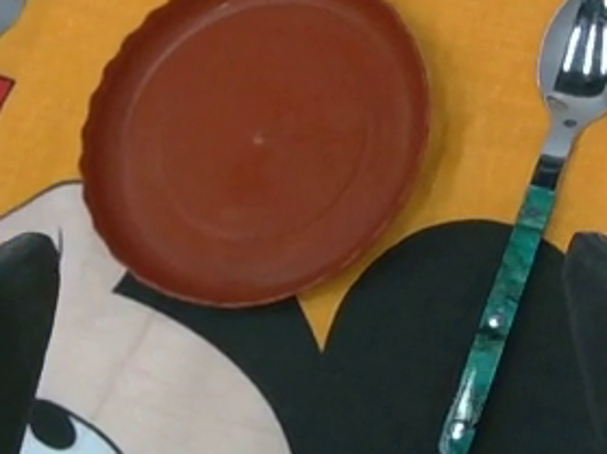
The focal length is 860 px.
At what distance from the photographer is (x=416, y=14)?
0.407 meters

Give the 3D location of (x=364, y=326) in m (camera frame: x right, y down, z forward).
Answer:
(0.026, 0.042, 0.369)

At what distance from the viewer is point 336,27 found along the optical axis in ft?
1.357

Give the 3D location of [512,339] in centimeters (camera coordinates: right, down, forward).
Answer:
(8.5, 4.5, 34.9)

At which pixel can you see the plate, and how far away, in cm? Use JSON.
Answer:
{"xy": [259, 140], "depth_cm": 41.1}

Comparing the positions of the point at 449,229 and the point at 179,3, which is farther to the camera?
the point at 179,3

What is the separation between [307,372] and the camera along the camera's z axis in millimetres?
370

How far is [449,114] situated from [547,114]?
44 millimetres

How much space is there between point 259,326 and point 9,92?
205 mm

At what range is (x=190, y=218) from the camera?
0.409 meters

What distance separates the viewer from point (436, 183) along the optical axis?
0.378 m

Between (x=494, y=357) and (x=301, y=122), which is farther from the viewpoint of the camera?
(x=301, y=122)

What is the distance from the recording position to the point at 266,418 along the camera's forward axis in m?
0.370

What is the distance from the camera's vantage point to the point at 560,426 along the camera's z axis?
1.095 feet

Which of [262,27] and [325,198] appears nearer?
[325,198]

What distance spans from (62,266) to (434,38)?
0.693ft

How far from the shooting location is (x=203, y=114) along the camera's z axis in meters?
0.425

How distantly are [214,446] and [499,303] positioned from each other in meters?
0.134
